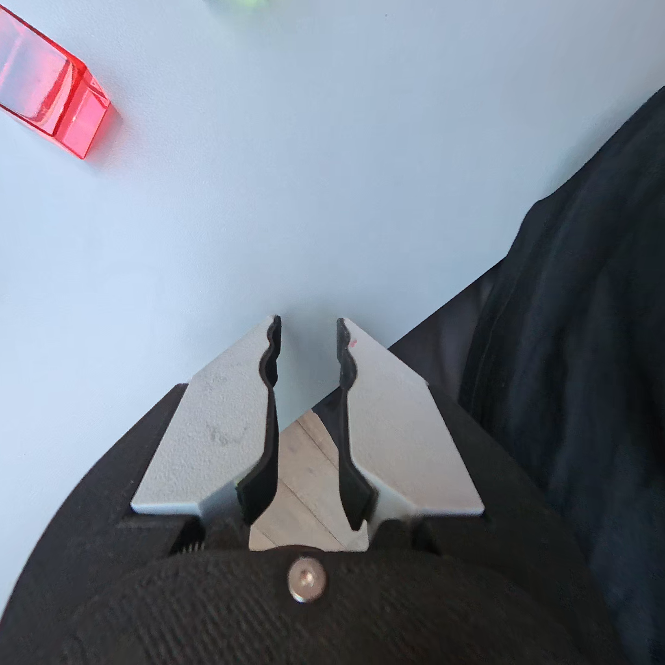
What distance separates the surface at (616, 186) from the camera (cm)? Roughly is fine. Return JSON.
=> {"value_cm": 16}
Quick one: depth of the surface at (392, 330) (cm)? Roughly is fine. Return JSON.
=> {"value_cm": 18}
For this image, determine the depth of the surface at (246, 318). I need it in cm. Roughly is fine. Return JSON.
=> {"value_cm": 15}
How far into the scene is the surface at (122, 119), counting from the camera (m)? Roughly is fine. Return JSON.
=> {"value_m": 0.12}
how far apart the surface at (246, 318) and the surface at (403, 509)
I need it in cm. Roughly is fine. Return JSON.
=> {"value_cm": 11}
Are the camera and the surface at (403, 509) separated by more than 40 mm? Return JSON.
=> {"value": true}
